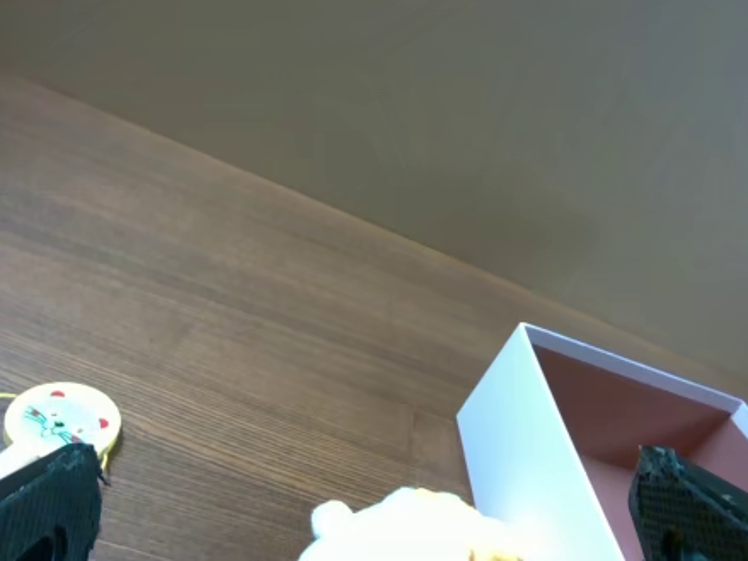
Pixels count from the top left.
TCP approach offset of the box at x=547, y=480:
13.3 cm
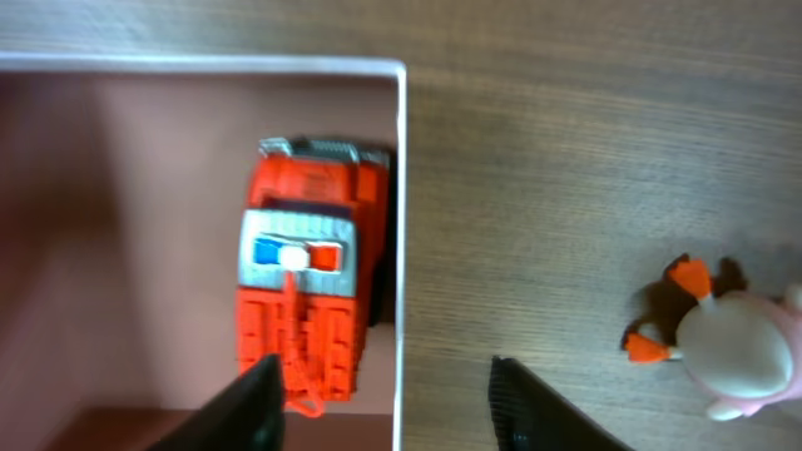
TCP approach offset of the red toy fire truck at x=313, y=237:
5.3 cm
